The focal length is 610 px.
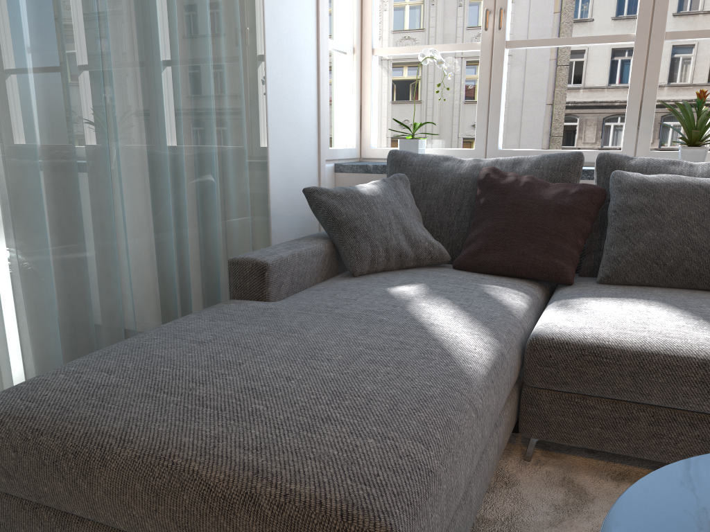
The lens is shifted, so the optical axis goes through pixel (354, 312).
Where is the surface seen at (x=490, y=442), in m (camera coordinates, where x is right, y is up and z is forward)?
(0.32, -0.31, 1.45)

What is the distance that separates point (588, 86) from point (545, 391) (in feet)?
192

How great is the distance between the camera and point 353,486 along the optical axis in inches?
36.8

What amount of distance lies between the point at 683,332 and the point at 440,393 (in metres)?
0.83

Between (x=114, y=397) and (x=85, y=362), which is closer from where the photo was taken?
(x=114, y=397)

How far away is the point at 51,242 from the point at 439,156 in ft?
5.33

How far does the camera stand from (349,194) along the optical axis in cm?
237

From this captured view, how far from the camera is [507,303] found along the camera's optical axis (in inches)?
76.5

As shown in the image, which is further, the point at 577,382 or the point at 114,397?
the point at 577,382

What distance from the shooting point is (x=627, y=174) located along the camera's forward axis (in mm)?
2235

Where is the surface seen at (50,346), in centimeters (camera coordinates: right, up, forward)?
(-82, -9, 165)

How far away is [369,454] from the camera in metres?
1.01

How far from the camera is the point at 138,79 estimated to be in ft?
6.00

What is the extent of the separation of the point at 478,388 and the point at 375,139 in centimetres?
3973

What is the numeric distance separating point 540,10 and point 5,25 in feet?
195

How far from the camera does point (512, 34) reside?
5441 cm

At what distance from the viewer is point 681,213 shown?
2.09 meters

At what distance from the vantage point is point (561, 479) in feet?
5.64

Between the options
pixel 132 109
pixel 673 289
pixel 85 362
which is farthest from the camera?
pixel 673 289

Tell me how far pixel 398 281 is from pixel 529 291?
46cm

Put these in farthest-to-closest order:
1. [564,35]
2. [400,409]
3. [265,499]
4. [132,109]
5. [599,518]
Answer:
[564,35] > [132,109] > [599,518] > [400,409] > [265,499]

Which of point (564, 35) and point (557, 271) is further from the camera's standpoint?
point (564, 35)

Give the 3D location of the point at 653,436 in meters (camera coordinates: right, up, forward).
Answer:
(0.79, -0.33, 1.61)
